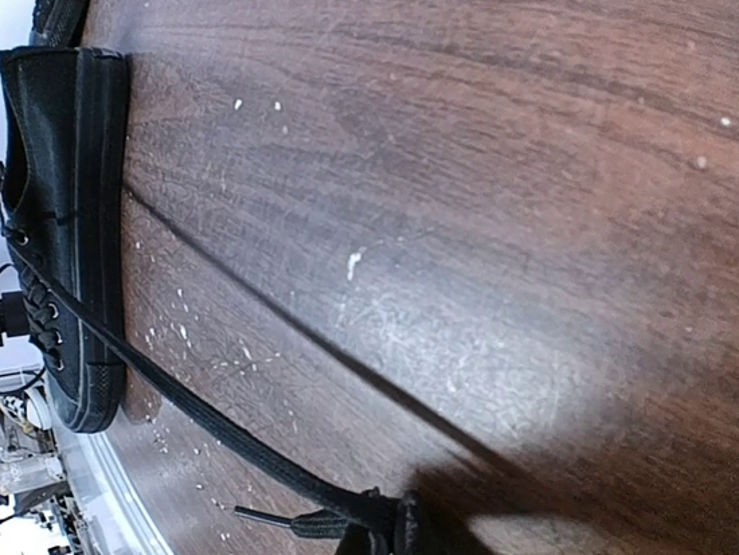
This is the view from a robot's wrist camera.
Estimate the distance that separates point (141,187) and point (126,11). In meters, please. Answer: 0.12 m.
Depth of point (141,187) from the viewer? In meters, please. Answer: 0.19 m.
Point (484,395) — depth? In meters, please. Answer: 0.08 m.
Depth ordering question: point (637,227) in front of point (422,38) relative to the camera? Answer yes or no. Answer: Yes.
